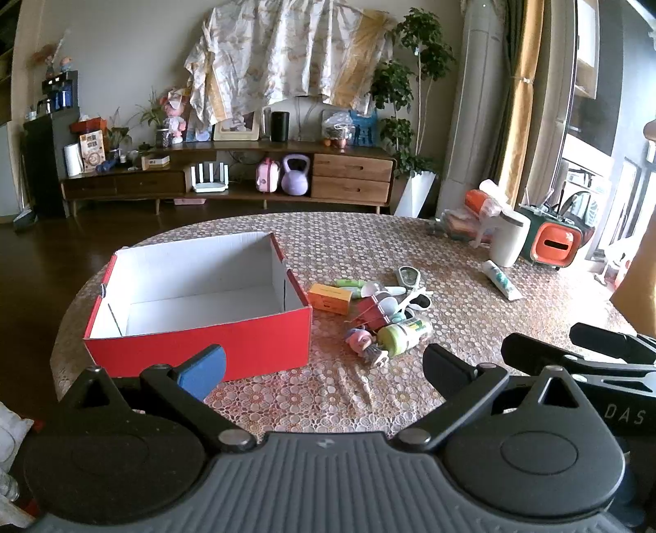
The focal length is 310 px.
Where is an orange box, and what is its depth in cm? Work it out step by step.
Position in the image: (330, 298)
Endpoints: (326, 311), (331, 286)
Span in the image = √((331 - 326)² + (311 - 286)²) = 25 px
Real span ≈ 4.3 cm
Distance from the camera = focal length × real span / span in the image = 310 × 4.3 / 25 = 53.3 cm
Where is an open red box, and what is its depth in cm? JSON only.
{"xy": [197, 340], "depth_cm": 31.0}
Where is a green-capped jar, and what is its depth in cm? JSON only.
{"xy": [404, 334], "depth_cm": 42.0}
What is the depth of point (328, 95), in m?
1.719
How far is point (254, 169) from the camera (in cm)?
208.9
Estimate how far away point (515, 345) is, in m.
0.146
